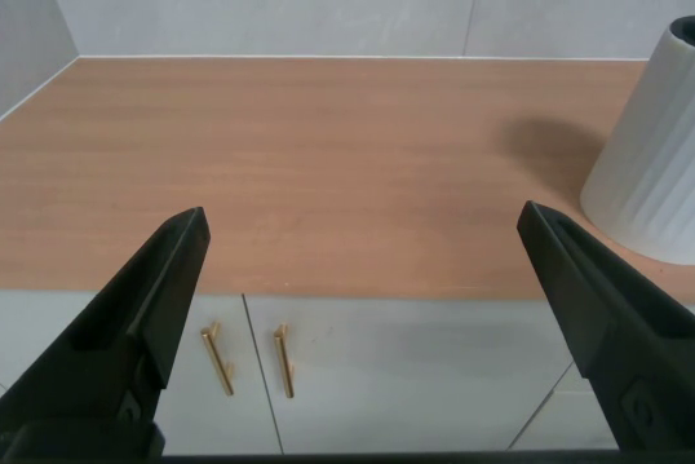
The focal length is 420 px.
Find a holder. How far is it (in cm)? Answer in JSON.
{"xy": [685, 142], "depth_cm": 33.9}
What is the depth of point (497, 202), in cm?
46.6
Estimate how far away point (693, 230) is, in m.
0.377
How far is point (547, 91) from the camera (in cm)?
68.5
